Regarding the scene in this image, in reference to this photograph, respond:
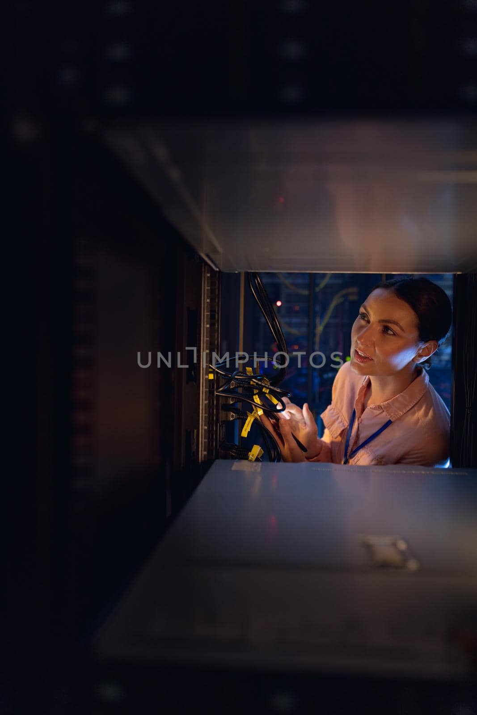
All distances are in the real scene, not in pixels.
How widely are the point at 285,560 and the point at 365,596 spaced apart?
10cm

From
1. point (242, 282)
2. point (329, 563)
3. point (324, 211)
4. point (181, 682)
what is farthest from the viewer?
point (242, 282)

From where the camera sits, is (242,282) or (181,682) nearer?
(181,682)

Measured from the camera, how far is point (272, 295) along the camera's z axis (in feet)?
16.9

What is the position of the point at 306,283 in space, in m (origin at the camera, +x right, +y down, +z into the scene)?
(0.75, -0.82, 5.27)

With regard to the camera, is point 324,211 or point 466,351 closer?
point 324,211

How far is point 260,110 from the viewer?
36 cm

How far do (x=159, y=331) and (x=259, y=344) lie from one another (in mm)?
4805

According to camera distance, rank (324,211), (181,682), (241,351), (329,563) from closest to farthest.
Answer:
(181,682), (329,563), (324,211), (241,351)

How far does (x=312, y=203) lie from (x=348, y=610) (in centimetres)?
49

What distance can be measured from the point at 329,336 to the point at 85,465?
17.0 ft

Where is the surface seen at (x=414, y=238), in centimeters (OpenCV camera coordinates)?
(33, -22, 88)

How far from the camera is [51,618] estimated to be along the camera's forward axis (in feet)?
1.24

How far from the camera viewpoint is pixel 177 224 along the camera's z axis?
0.78m

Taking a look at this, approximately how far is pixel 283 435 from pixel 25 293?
1129 millimetres

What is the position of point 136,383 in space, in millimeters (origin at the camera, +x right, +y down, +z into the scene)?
(-131, 34, 610)

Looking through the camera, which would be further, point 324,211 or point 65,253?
point 324,211

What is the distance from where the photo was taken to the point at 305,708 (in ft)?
1.12

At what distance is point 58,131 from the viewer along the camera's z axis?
359 mm

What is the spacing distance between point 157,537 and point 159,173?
468 mm

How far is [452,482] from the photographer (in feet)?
2.89

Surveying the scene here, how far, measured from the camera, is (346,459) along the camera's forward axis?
4.86ft

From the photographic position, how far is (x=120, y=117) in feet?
1.19
